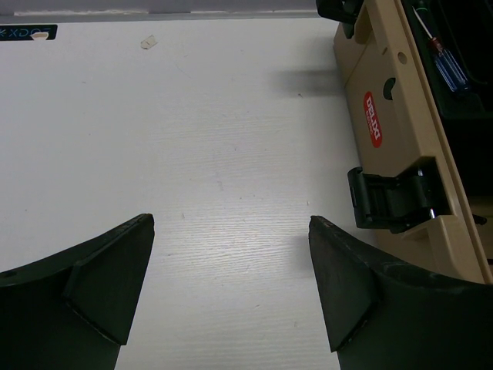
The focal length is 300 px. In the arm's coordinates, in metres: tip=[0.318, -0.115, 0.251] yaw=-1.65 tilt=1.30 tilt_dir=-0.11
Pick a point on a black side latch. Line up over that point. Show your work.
Black side latch: pixel (401, 202)
Where the gripper would land: (221, 280)
Gap right in the picture ≈ 0.157 m
Gap up in the picture ≈ 0.052 m
Picture right, in the arm's axes = (cos(yaw), sin(yaw)) = (cos(-1.65), sin(-1.65)) = (-0.079, -0.997)
Picture up, in the arm's axes = (-sin(yaw), cos(yaw)) = (0.997, -0.079)
Move = gap right * picture right + gap up * picture up = 0.157 * (-0.079, -0.997) + 0.052 * (0.997, -0.079) = (0.039, -0.161) m
Target = tip + move = (0.318, -0.115) + (0.039, -0.161) = (0.357, -0.276) m
Length of the move = sqrt(0.039^2 + (-0.161)^2) = 0.166 m
Lined up already (within 0.02 m)? 0.166 >= 0.02, so no
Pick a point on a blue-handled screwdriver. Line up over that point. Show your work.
Blue-handled screwdriver: pixel (451, 71)
Where the gripper would land: (221, 280)
Gap right in the picture ≈ 0.242 m
Gap up in the picture ≈ 0.202 m
Picture right, in the arm's axes = (cos(yaw), sin(yaw)) = (cos(-1.65), sin(-1.65)) = (-0.079, -0.997)
Picture up, in the arm's axes = (-sin(yaw), cos(yaw)) = (0.997, -0.079)
Move = gap right * picture right + gap up * picture up = 0.242 * (-0.079, -0.997) + 0.202 * (0.997, -0.079) = (0.182, -0.257) m
Target = tip + move = (0.318, -0.115) + (0.182, -0.257) = (0.500, -0.372) m
Length of the move = sqrt(0.182^2 + (-0.257)^2) = 0.315 m
Lined up already (within 0.02 m)? 0.315 >= 0.02, so no
